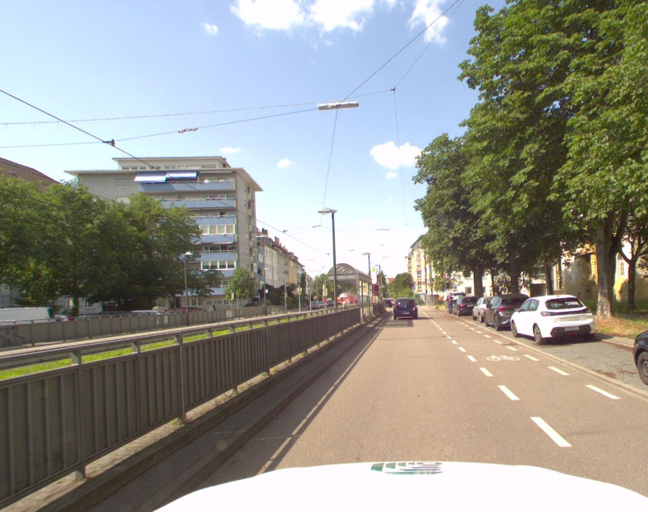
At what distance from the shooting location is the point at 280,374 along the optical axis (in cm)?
771

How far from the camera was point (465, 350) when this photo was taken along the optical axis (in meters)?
11.9

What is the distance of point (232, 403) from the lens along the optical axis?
5.71 m

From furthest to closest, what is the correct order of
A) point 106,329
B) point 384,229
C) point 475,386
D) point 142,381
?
point 384,229, point 106,329, point 475,386, point 142,381

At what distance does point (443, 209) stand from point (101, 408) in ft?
87.9

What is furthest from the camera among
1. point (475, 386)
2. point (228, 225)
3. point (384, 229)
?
point (228, 225)

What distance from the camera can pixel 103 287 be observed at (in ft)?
130

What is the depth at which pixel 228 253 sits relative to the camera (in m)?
72.2

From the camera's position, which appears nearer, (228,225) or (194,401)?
(194,401)

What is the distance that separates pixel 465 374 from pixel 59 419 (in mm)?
6691

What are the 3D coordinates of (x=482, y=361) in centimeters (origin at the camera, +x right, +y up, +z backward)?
(374, -243, -971)

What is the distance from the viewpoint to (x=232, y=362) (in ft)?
20.3

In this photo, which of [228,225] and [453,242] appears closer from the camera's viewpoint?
[453,242]

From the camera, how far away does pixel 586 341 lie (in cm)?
1180

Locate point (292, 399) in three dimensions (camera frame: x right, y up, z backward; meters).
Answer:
(-0.44, -2.15, -6.66)

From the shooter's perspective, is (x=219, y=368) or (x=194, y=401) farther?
(x=219, y=368)

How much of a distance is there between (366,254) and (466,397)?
25248mm

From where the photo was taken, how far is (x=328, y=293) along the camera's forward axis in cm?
6948

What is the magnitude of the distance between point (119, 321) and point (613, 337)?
21382 millimetres

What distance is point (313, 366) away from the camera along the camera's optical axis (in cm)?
931

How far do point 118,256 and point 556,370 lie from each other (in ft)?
130

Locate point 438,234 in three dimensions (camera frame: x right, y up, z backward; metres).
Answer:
(7.68, 1.43, -28.35)

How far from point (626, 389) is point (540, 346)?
5.96 meters
